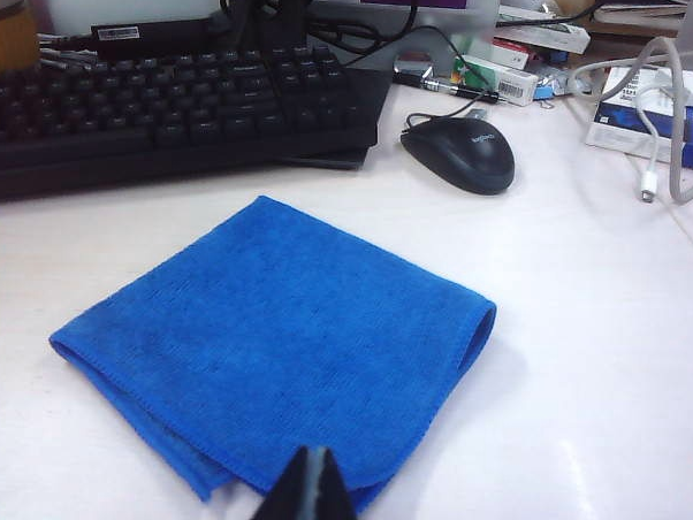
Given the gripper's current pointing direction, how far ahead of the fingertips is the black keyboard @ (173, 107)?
33.7 centimeters
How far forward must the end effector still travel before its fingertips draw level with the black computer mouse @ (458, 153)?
31.4 centimeters
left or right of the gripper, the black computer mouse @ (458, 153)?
right
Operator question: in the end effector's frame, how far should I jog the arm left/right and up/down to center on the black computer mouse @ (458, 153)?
7.6 centimeters to the right / 5.1 centimeters down
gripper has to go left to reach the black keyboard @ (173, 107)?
yes
